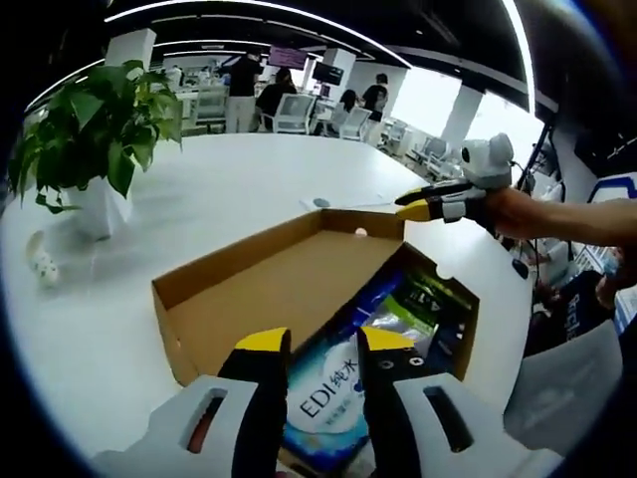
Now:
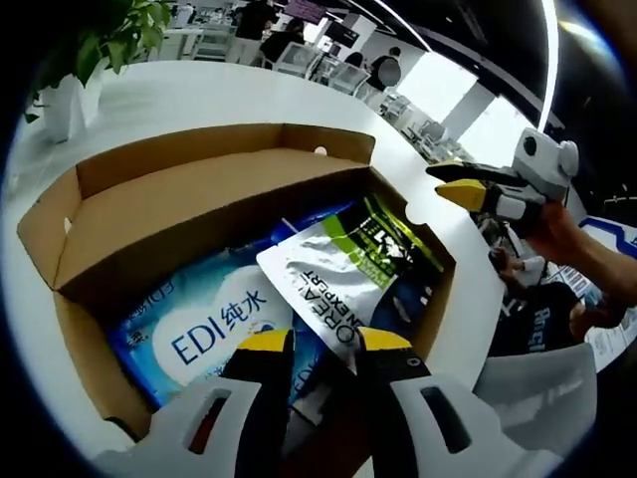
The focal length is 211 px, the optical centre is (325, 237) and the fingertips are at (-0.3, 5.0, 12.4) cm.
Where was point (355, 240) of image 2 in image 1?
[406, 307]
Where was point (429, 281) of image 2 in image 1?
[461, 319]
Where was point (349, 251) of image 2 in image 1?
[404, 317]
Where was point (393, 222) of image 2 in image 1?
[429, 283]
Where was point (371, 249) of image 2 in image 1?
[418, 310]
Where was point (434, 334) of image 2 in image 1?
[468, 358]
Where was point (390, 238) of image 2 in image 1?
[429, 297]
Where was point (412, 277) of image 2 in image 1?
[448, 320]
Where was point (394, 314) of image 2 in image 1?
[440, 352]
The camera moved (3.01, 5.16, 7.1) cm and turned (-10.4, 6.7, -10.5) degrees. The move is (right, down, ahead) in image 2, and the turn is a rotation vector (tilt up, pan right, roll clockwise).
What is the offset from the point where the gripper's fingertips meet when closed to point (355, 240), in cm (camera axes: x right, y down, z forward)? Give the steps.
Same point in image 1: (406, 307)
Lens distortion: too large to triangulate
Estimated depth ≈ 17.7 cm
Right of the camera = (x - centre x) * depth / focal length = (355 - 325) * 17.7 / 211 = 2.5 cm
Down from the camera = (y - centre y) * depth / focal length = (240 - 237) * 17.7 / 211 = 0.3 cm
From the fingertips = (right, down, depth) - fingertips = (2.5, 0.3, 17.7) - (-0.3, 5.0, 12.4) = (2.8, -4.7, 5.3) cm
Between the fingers? no
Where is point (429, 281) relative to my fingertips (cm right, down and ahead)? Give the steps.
Same point in image 1: (461, 319)
Lens distortion: too large to triangulate
Estimated depth ≈ 18.6 cm
Right of the camera ≈ 10.2 cm
Down from the camera ≈ 4.3 cm
From the fingertips = (right, down, depth) - fingertips = (10.2, 4.3, 18.6) - (-0.3, 5.0, 12.4) = (10.5, -0.7, 6.2) cm
Between the fingers? no
